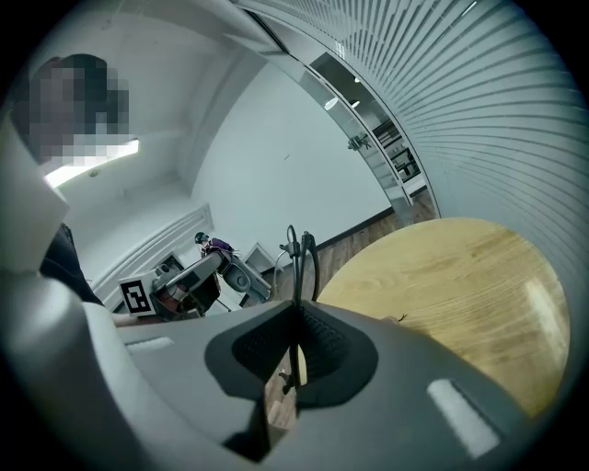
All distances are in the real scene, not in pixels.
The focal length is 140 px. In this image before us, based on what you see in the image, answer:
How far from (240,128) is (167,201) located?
7.216 ft

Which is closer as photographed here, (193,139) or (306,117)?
(306,117)

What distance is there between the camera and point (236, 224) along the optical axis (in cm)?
263.2

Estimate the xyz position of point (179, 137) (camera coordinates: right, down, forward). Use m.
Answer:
(-2.235, -1.819, 1.879)

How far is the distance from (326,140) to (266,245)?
203.5cm

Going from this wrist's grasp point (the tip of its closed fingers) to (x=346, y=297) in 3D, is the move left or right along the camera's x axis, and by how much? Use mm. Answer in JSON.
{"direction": "right", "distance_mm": 153}

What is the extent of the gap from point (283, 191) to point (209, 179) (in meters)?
1.514

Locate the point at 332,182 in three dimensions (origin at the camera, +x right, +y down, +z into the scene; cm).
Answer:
(47.2, -63.5, 168.9)

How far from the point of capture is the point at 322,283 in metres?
1.604

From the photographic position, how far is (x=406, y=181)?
5.348 feet

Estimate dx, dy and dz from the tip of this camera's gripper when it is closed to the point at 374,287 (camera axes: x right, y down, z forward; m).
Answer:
(0.215, 0.094, 0.220)

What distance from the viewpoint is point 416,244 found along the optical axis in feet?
1.055

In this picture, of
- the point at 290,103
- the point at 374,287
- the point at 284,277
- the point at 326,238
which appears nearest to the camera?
the point at 374,287

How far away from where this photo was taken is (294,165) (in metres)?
1.714

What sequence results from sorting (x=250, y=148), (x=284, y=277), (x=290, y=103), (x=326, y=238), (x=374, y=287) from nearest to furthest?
1. (x=374, y=287)
2. (x=290, y=103)
3. (x=250, y=148)
4. (x=326, y=238)
5. (x=284, y=277)

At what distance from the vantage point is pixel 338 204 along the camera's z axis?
5.971ft

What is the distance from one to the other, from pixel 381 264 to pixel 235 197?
2434mm

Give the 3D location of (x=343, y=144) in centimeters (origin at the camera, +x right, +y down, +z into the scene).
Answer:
(55.6, -101.4, 141.1)

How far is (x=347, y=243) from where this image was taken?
1.920 m

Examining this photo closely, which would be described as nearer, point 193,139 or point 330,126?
point 330,126

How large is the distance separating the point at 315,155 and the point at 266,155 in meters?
0.672

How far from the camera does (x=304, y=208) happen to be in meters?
2.009

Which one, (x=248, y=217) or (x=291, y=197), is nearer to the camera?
(x=291, y=197)

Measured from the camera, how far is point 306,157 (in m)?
1.622

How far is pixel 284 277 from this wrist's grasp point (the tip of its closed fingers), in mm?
2533

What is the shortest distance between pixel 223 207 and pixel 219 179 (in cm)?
55.0

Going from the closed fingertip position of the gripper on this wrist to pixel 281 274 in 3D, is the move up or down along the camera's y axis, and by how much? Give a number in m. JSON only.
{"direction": "down", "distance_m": 0.791}
